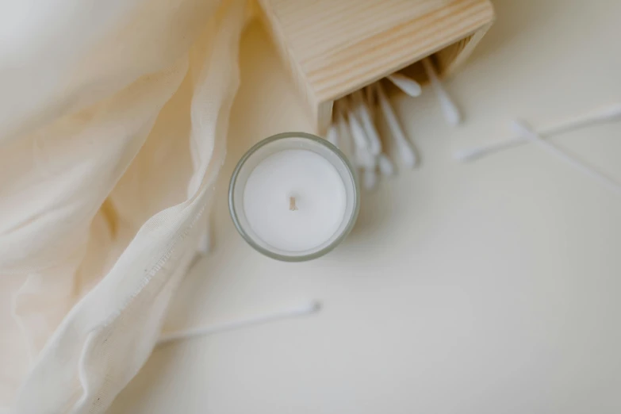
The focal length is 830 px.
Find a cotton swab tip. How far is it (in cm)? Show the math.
Location: (405, 84)
Edge pixels: (389, 74), (421, 93)
Size in the image = √((421 − 389)² + (93 − 74)²) = 37 px
Physical size ≈ 1.4 cm
Distance from the camera = focal length × physical size ÷ size in the image = 830 × 1.4 ÷ 37 = 31.4 cm
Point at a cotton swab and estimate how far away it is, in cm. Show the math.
Location: (239, 323)
Edge pixels: (158, 340), (320, 307)
Size in the image = √((320 − 158)² + (340 − 307)²) = 165 px
Physical size ≈ 6.3 cm
Distance from the camera = focal length × physical size ÷ size in the image = 830 × 6.3 ÷ 165 = 31.7 cm
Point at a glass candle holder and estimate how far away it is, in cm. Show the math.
Location: (293, 196)
Edge pixels: (228, 193), (358, 201)
Size in the image = √((358 − 228)² + (201 − 193)²) = 130 px
Physical size ≈ 4.8 cm
Distance from the camera = focal length × physical size ÷ size in the image = 830 × 4.8 ÷ 130 = 30.6 cm
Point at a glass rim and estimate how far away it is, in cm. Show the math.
Location: (320, 143)
Edge pixels: (230, 181), (357, 212)
Size in the image = √((357 − 230)² + (212 − 181)²) = 131 px
Physical size ≈ 4.7 cm
Distance from the camera = focal length × physical size ÷ size in the image = 830 × 4.7 ÷ 131 = 29.8 cm
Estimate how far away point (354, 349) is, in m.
0.317
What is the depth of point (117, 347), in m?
0.298
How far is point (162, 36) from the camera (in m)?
0.292
